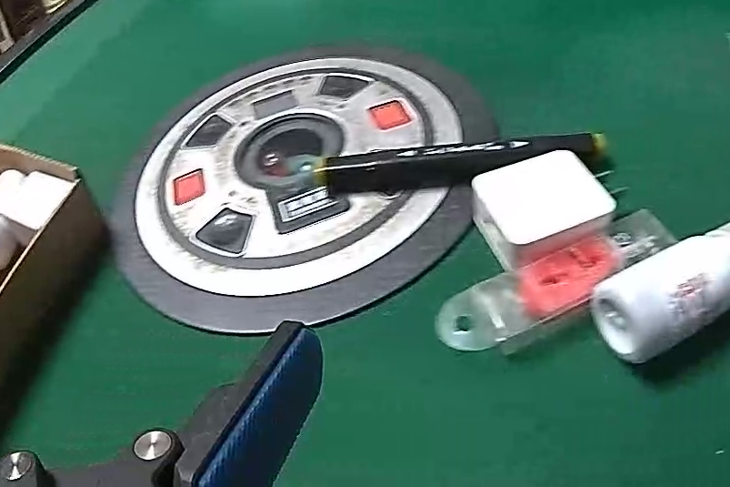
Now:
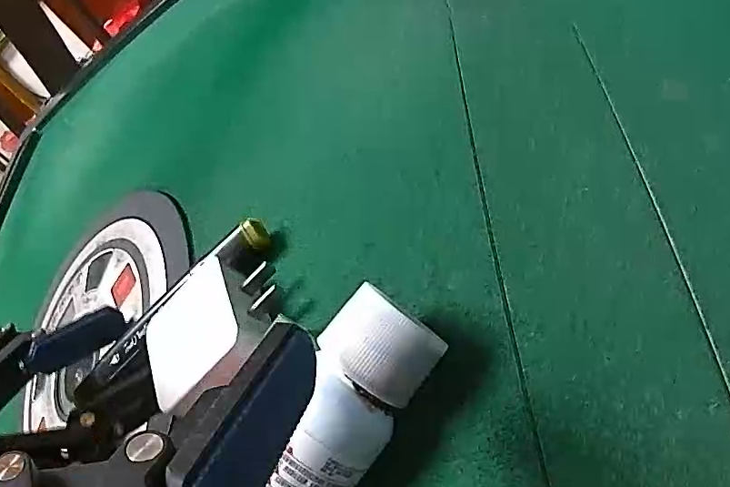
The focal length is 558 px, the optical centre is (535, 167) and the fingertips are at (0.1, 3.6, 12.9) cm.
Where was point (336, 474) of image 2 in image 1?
[712, 312]
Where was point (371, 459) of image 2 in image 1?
[721, 313]
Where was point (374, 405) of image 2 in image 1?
out of view
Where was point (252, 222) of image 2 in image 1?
[599, 137]
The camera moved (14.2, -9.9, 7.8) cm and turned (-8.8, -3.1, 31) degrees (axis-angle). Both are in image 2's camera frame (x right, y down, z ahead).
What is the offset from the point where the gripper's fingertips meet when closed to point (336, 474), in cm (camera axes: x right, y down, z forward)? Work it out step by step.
Match in image 1: (712, 312)
Lens distortion: too large to triangulate
Estimated depth ≈ 12.5 cm
Right of the camera ≈ -5.3 cm
Down from the camera ≈ 8.1 cm
From the fingertips = (right, down, depth) − fingertips = (-5.3, 8.1, 12.5) − (0.1, 3.6, 12.9) = (-5.4, 4.5, -0.4) cm
If I closed now, would that point be between the fingertips? no
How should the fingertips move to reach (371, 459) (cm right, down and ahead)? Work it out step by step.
Match in image 1: (721, 313)
Lens distortion: too large to triangulate
Estimated depth ≈ 13.2 cm
Right of the camera ≈ -4.4 cm
Down from the camera ≈ 7.9 cm
From the fingertips = (right, down, depth) − fingertips = (-4.4, 7.9, 13.2) − (0.1, 3.6, 12.9) = (-4.5, 4.3, 0.3) cm
If I closed now, would that point be between the fingertips? no
